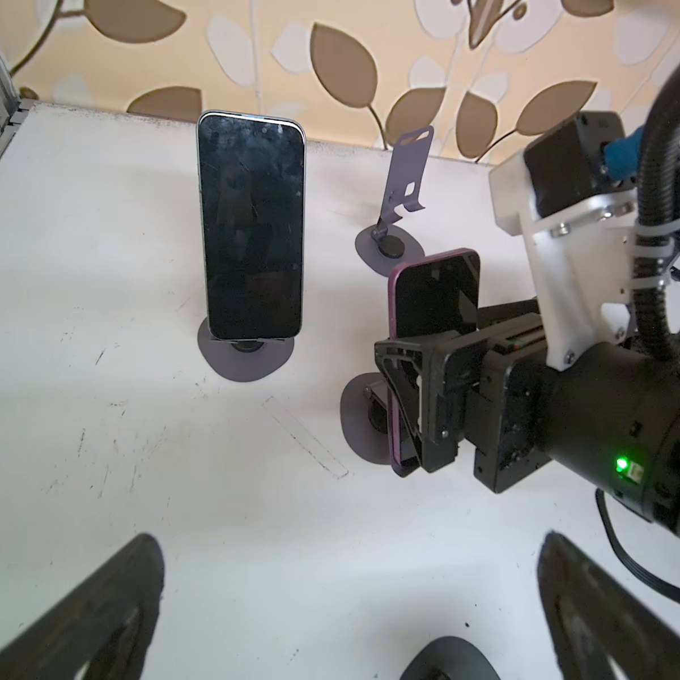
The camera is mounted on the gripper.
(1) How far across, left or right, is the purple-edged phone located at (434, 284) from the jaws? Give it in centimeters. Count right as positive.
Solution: 5.5
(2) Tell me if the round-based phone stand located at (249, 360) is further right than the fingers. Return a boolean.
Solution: False
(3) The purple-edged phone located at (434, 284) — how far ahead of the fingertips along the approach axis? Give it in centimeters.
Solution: 16.9
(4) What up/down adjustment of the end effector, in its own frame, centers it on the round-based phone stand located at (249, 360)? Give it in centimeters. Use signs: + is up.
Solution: -8.3
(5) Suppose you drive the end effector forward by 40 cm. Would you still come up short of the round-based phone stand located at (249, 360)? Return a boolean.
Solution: False
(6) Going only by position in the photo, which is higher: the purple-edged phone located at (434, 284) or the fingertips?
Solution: The purple-edged phone located at (434, 284)
